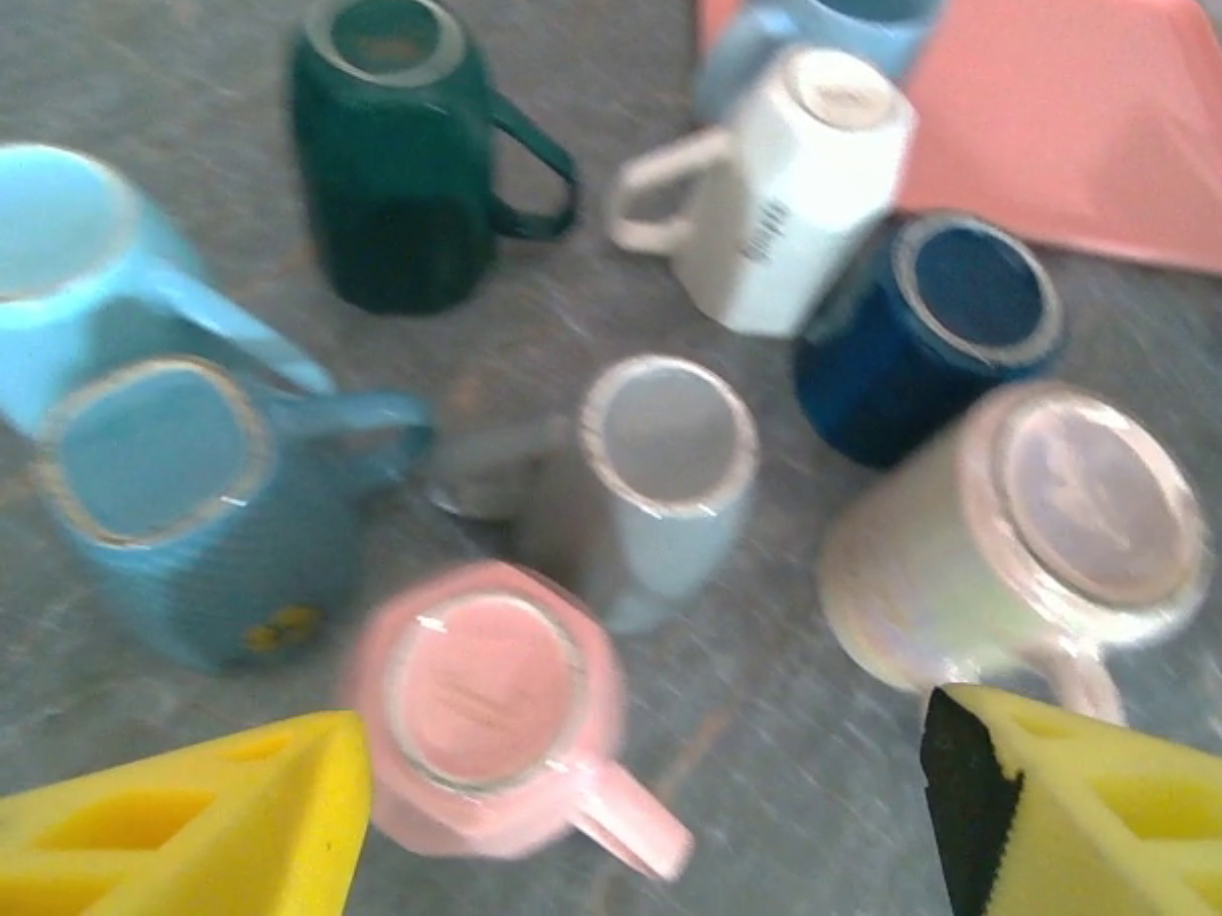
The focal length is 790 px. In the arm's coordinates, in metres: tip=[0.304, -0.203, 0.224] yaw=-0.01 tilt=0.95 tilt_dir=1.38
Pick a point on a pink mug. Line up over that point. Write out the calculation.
Pink mug: pixel (490, 725)
Where the gripper would land: (543, 780)
Error right in the picture ≈ -0.013 m
Error up in the picture ≈ 0.012 m
Picture right, in the arm's axes = (cos(yaw), sin(yaw)) = (cos(-0.01), sin(-0.01)) = (1.000, -0.010)
Picture up, in the arm's axes = (-sin(yaw), cos(yaw)) = (0.010, 1.000)
Move = error right × picture right + error up × picture up = -0.013 × (1.000, -0.010) + 0.012 × (0.010, 1.000) = (-0.013, 0.012) m
Goal = tip + move = (0.304, -0.203) + (-0.013, 0.012) = (0.291, -0.191) m
Distance to move = √((-0.013)² + 0.012²) = 0.018 m
Lined up to begin with (within 0.02 m)? 0.018 < 0.02, so yes
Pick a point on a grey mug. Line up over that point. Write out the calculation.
Grey mug: pixel (655, 464)
Where the gripper would land: (543, 780)
Error right in the picture ≈ 0.029 m
Error up in the picture ≈ 0.087 m
Picture right, in the arm's axes = (cos(yaw), sin(yaw)) = (cos(-0.01), sin(-0.01)) = (1.000, -0.010)
Picture up, in the arm's axes = (-sin(yaw), cos(yaw)) = (0.010, 1.000)
Move = error right × picture right + error up × picture up = 0.029 × (1.000, -0.010) + 0.087 × (0.010, 1.000) = (0.030, 0.087) m
Goal = tip + move = (0.304, -0.203) + (0.030, 0.087) = (0.334, -0.116) m
Distance to move = √(0.030² + 0.087²) = 0.092 m
Lined up to begin with (within 0.02 m)? 0.092 ≥ 0.02, so no
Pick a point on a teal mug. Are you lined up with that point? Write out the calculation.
Teal mug: pixel (172, 504)
Where the gripper would land: (543, 780)
Error right in the picture ≈ -0.096 m
Error up in the picture ≈ 0.063 m
Picture right, in the arm's axes = (cos(yaw), sin(yaw)) = (cos(-0.01), sin(-0.01)) = (1.000, -0.010)
Picture up, in the arm's axes = (-sin(yaw), cos(yaw)) = (0.010, 1.000)
Move = error right × picture right + error up × picture up = -0.096 × (1.000, -0.010) + 0.063 × (0.010, 1.000) = (-0.095, 0.064) m
Goal = tip + move = (0.304, -0.203) + (-0.095, 0.064) = (0.209, -0.139) m
Distance to move = √((-0.095)² + 0.064²) = 0.115 m
Lined up (within 0.02 m)? 0.115 ≥ 0.02, so no
